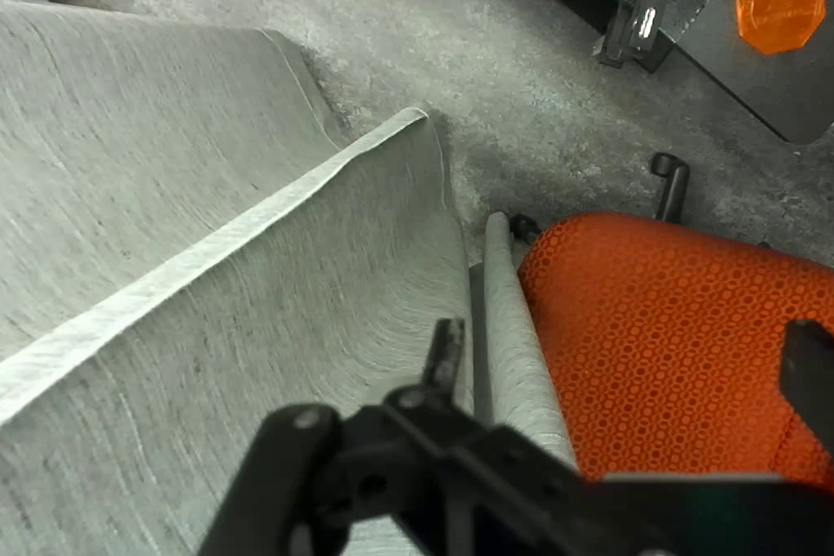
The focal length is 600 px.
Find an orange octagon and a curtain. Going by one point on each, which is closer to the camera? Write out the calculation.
Orange octagon: pixel (782, 8), depth ≈ 46.0 cm
Curtain: pixel (332, 294), depth ≈ 53.9 cm
Comparison: 46.0 < 53.9
Answer: orange octagon
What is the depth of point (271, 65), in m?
1.102
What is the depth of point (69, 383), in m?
0.240
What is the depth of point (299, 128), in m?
1.124
